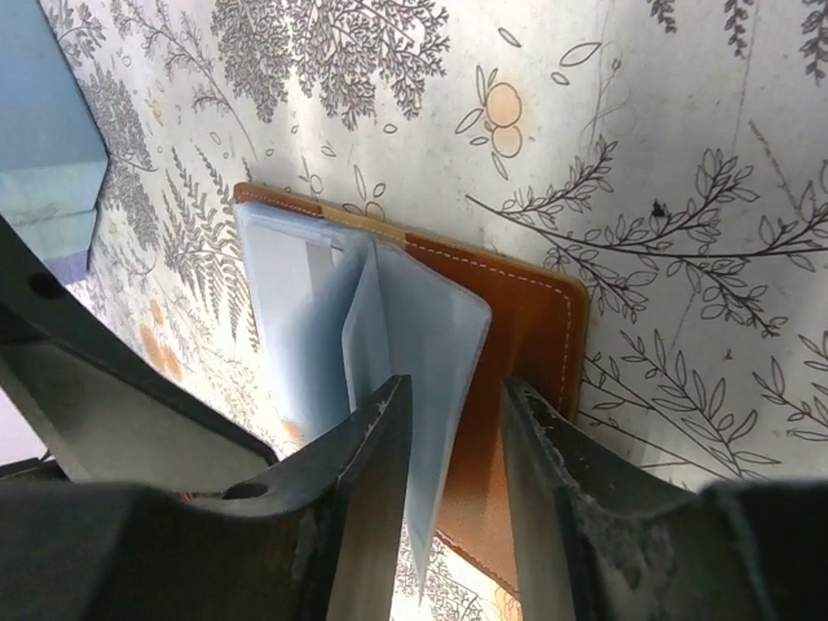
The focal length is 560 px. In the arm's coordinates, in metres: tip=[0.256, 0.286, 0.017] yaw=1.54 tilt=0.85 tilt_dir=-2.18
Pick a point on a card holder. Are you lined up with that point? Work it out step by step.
Card holder: at (536, 300)
Spot straight below the gripper: (475, 374)
Offset right in the image ≈ 0.015 m
Offset up in the image ≈ 0.025 m
Image right, in the arm's axes = (cos(yaw), sin(yaw)) = (cos(1.54), sin(1.54)) = (0.031, 1.000)
Image up, in the arm's axes = (-sin(yaw), cos(yaw)) = (-1.000, 0.031)
Move = offset right * image right + offset up * image up = 0.015 * (0.031, 1.000) + 0.025 * (-1.000, 0.031) = (-0.025, 0.016) m
New position = tip + move = (0.256, 0.286) + (-0.025, 0.016) = (0.231, 0.302) m
Length of the move = sqrt((-0.025)^2 + 0.016^2) = 0.030 m
Lined up (within 0.02 m)? 0.030 >= 0.02, so no
